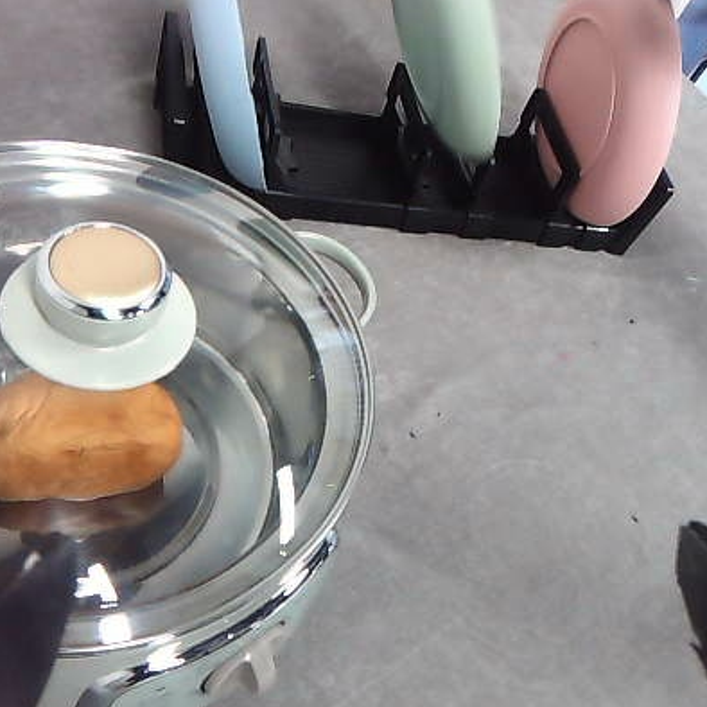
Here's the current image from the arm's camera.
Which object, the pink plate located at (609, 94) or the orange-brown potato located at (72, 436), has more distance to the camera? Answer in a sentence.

Looking at the pink plate located at (609, 94) and the orange-brown potato located at (72, 436), the one further back is the pink plate.

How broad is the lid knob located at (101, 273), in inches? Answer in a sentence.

To fit around the lid knob located at (101, 273), the fingers should spread 2.4 inches.

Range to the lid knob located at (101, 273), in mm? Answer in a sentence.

The camera is separated from the lid knob located at (101, 273) by 293 millimetres.

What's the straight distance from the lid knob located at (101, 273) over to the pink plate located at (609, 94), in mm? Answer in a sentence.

The actual distance between the lid knob located at (101, 273) and the pink plate located at (609, 94) is close to 433 millimetres.

